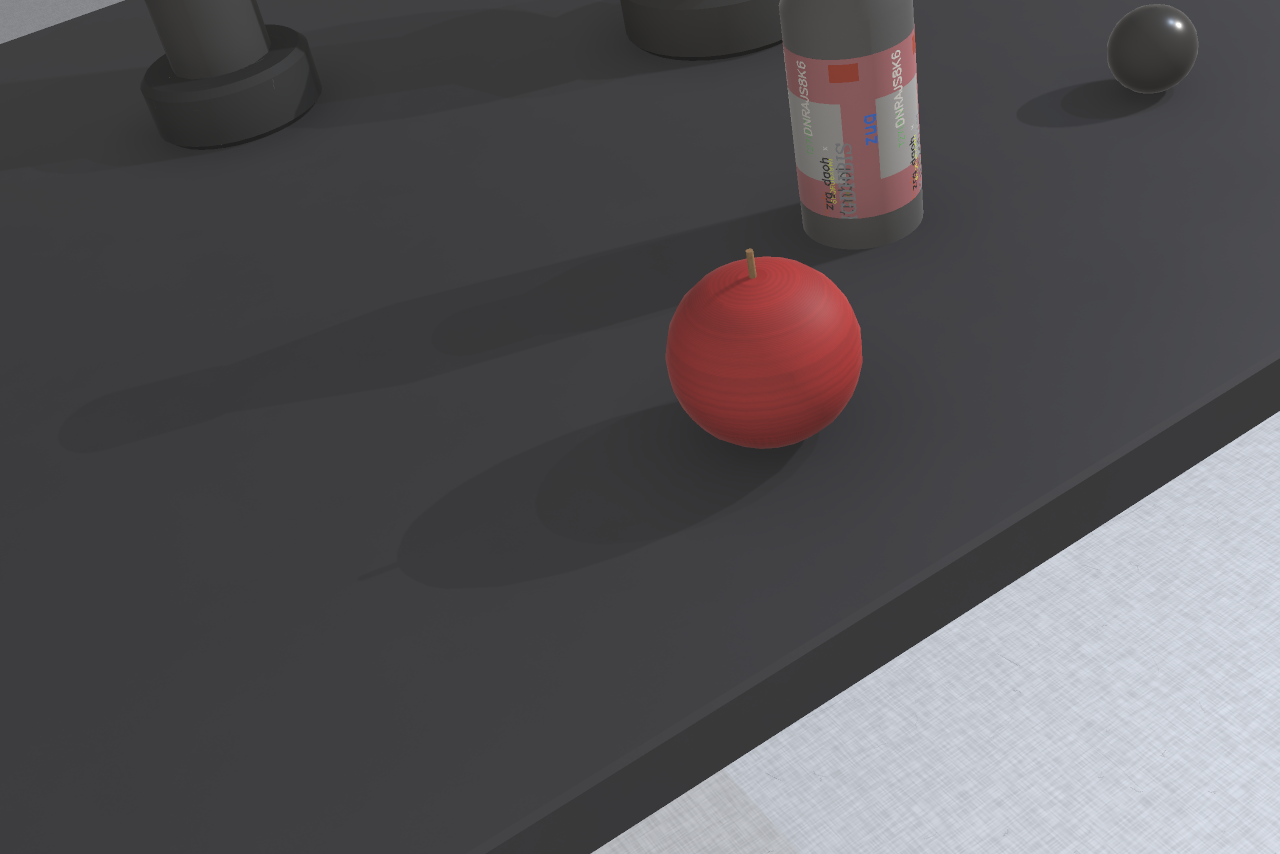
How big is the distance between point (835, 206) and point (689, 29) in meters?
0.220

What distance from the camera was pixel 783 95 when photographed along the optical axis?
715 mm

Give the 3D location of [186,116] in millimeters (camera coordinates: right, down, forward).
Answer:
(-250, -171, 768)

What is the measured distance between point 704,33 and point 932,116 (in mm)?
148

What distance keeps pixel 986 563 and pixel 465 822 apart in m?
0.184

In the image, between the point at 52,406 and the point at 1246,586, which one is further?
the point at 1246,586

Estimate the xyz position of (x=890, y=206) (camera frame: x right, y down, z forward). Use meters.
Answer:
(0.104, -0.091, 0.577)

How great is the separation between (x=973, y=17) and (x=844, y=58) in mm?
251

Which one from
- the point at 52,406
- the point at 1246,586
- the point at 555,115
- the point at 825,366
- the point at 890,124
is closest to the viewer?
the point at 825,366

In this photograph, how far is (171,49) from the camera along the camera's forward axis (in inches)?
30.34

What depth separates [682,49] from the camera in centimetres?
76.2

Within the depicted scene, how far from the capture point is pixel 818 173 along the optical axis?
57.3 centimetres

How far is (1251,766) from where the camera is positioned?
1135mm

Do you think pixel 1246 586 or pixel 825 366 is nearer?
pixel 825 366

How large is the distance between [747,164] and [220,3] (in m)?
0.311

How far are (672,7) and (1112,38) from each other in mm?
232

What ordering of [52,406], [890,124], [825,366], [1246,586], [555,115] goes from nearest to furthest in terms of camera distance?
[825,366] → [890,124] → [52,406] → [555,115] → [1246,586]

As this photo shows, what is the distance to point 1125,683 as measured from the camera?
1.221m

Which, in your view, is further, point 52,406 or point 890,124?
point 52,406

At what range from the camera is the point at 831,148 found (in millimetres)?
562

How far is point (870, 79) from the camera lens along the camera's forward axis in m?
0.541

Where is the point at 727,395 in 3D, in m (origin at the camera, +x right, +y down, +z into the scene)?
(0.029, -0.010, 0.460)

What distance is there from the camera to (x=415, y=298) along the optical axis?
0.617 meters
